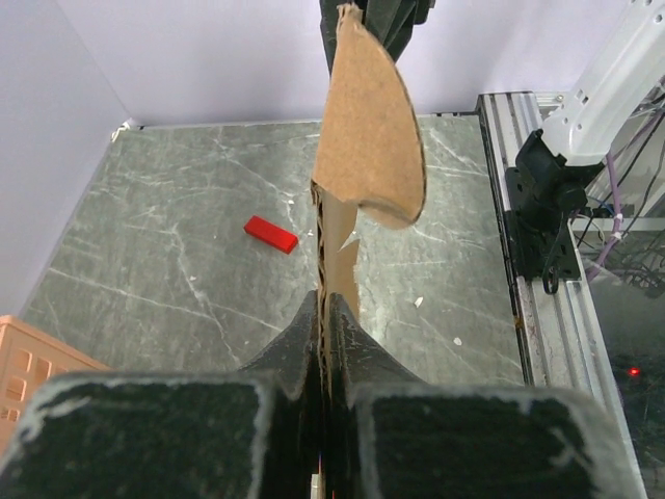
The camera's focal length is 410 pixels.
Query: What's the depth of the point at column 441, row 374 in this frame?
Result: 49 centimeters
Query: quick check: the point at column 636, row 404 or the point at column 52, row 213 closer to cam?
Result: the point at column 636, row 404
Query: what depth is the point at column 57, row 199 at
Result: 69 centimeters
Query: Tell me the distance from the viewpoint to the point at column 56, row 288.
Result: 63 centimeters
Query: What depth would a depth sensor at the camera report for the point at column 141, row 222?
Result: 68 centimeters
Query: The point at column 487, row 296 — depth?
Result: 54 centimeters
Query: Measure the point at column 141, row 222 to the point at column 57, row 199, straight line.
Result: 16 centimeters
